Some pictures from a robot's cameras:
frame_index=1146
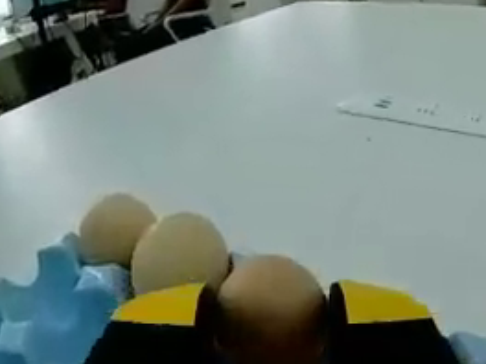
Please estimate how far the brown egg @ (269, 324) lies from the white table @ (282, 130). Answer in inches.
10.0
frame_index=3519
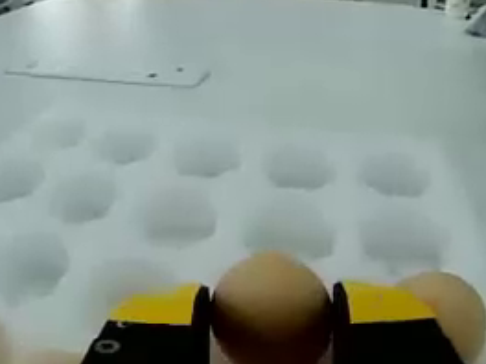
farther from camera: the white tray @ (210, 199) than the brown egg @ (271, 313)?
yes
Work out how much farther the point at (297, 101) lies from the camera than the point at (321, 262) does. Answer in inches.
8.1
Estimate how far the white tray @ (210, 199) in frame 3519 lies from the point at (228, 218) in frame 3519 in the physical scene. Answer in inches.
0.7
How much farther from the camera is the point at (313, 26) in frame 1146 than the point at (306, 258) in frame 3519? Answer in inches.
20.9
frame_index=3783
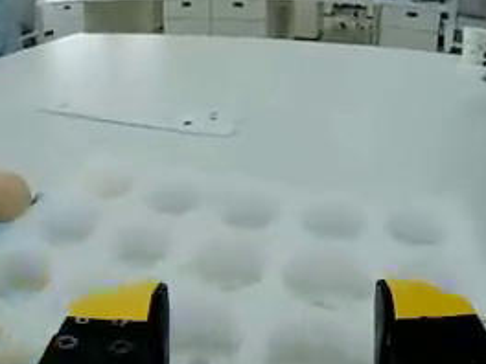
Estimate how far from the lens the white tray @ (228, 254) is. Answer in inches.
8.7
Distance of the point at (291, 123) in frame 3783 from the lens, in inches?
18.3
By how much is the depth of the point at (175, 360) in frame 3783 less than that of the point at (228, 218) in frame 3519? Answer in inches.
1.3
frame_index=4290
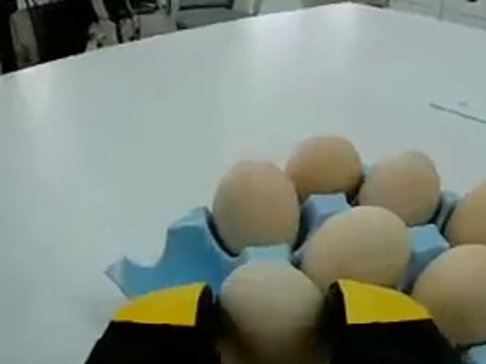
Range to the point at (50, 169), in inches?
10.7
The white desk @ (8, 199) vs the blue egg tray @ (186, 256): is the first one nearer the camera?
no
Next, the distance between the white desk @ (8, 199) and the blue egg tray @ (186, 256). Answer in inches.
6.0
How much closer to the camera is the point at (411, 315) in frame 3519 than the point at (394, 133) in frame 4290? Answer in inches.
9.4
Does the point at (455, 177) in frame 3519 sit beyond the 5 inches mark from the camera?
yes
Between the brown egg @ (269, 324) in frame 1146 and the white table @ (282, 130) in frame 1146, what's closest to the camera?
brown egg
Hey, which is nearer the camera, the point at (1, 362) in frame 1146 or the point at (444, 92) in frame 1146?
point at (1, 362) in frame 1146
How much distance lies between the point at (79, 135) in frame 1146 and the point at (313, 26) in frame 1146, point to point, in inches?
19.7
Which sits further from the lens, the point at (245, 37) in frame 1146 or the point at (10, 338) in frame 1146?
point at (245, 37) in frame 1146
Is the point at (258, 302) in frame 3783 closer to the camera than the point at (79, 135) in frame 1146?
yes
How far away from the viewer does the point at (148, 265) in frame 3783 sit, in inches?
8.3
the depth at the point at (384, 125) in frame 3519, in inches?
12.7
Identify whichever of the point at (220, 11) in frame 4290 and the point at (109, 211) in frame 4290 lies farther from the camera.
point at (220, 11) in frame 4290
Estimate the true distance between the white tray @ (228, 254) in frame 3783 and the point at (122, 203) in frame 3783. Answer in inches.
3.5
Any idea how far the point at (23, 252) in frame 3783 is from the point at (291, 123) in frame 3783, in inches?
13.5
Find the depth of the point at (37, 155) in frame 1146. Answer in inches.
14.7
